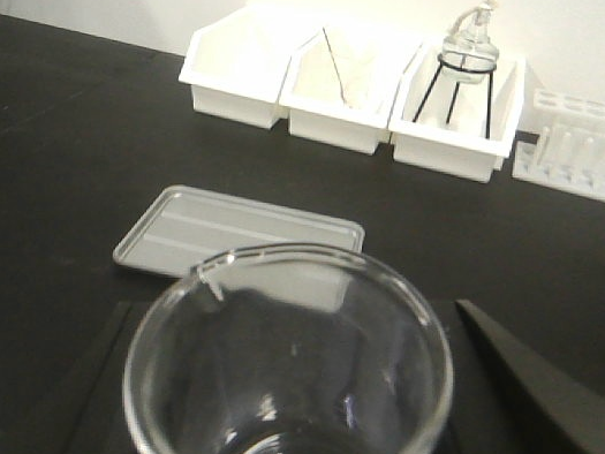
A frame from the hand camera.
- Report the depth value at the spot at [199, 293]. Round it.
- Approximately 0.11 m.
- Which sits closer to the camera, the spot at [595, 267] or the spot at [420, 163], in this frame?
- The spot at [595, 267].
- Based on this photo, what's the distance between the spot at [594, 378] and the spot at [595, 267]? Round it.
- Approximately 0.17 m.
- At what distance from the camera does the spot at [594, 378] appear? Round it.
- Approximately 0.50 m.
